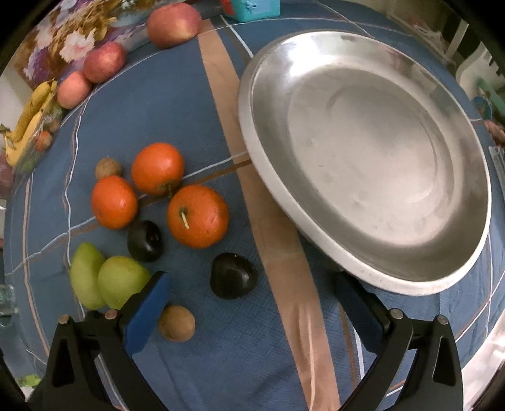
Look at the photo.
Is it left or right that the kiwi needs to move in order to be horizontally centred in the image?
Right

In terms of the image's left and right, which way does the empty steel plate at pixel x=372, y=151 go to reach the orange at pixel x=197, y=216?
Left

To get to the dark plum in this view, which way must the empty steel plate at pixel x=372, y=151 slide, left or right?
Left

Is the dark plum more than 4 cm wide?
No

